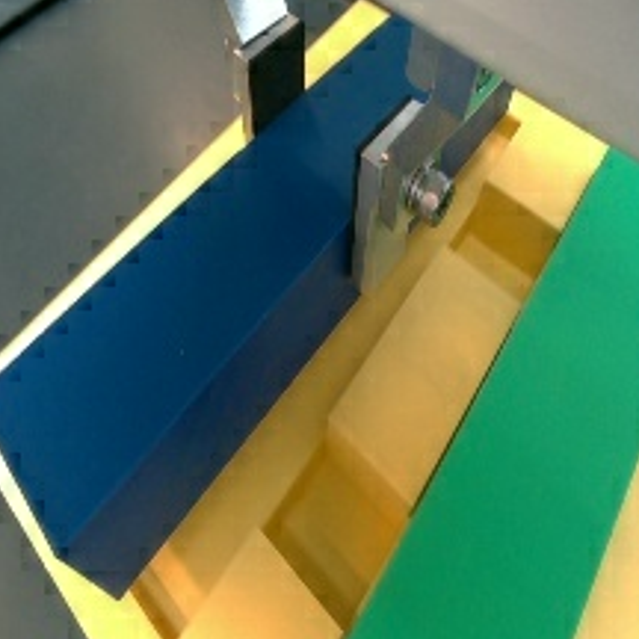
(1) Check whether the distance from the camera to point (193, 634) is below 3 in.
Solution: No.
(2) Distance between point (66, 394) and point (241, 273) please
Reply in plain English.
Solution: The distance is about 2.0 in.
(3) Is the distance from the camera to point (279, 445) greater than the distance to point (584, 412)?
Solution: Yes.
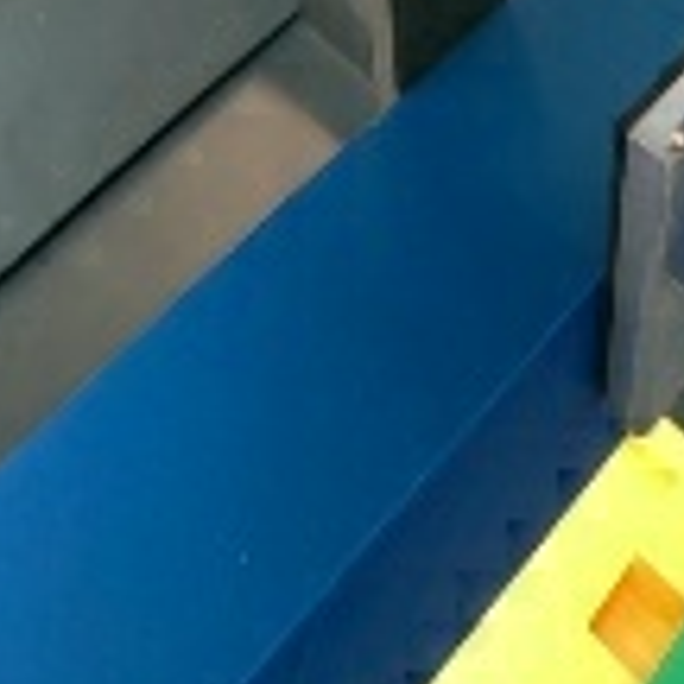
(4) Check whether the distance from the camera to point (104, 205) is below 50 in.
Solution: Yes.
(5) Distance between point (142, 395) and point (554, 630) please
Reply in plain English.
Solution: The distance is about 10.6 in.
(6) Is the distance from the camera to point (554, 630) greater than the distance to point (142, 395)?
Solution: Yes.
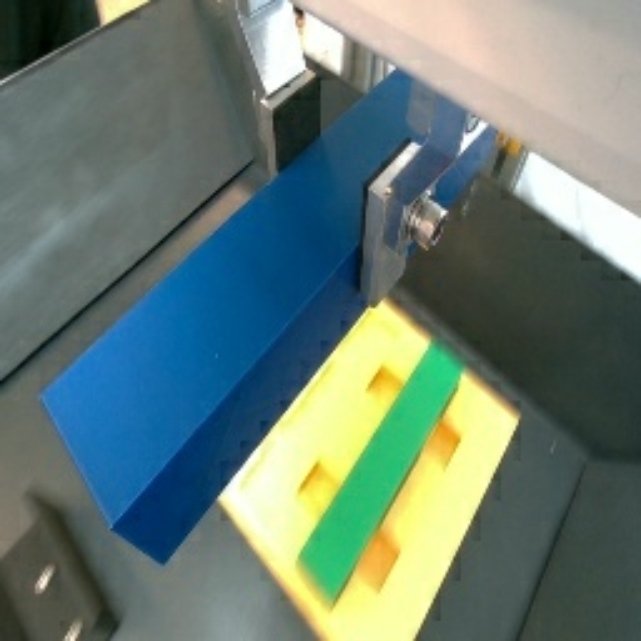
(7) Check whether the distance from the camera to point (592, 469) is below 10 in.
Solution: No.
(8) Distance between point (592, 469) and point (231, 542) please
Reply in plain English.
Solution: The distance is about 14.6 in.
(9) Is the distance from the camera to point (231, 542) greater than the distance to point (169, 194)?
Solution: No.
